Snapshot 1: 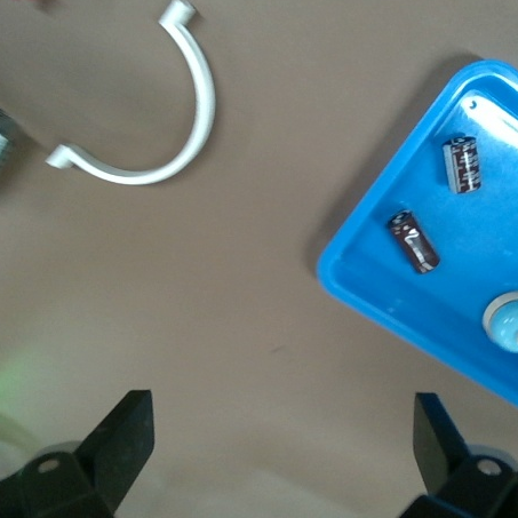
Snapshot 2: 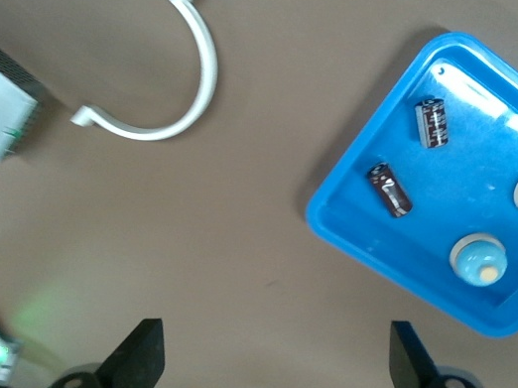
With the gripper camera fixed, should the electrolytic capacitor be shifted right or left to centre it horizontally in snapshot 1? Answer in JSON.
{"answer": "left"}
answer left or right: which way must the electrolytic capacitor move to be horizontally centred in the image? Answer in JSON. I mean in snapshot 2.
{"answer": "left"}
